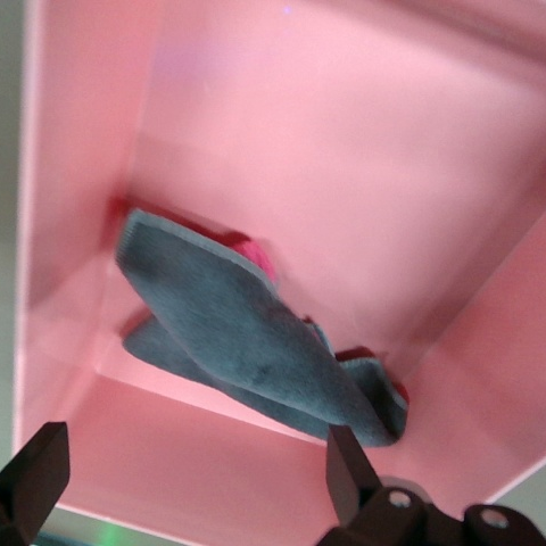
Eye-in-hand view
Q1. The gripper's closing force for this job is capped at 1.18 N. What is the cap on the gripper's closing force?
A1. 1.18 N

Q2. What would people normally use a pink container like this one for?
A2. It is normally used for holding or storing things.

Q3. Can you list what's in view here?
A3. A pink bin, a crumpled grey-blue cloth, a bit of bright pink material behind it, and dark gripper fingers.

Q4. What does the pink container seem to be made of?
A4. Smooth plastic

Q5. What distance is the spot at (251, 342) from the robot's fingertips?
A5. The separation between the fingertips and the spot at (251, 342) measures 9.2cm.

Q6. how much left or right till im lined up with the bin at (342, 137)
A6. To line the gripper up with the bin at (342, 137), it needs to move 6.8cm to the right.

Q7. The bin at (342, 137) — how far ahead of the fingertips along the approach axis?
A7. Along where the gripper points, the separation between its tips and the bin at (342, 137) is 7.4cm.

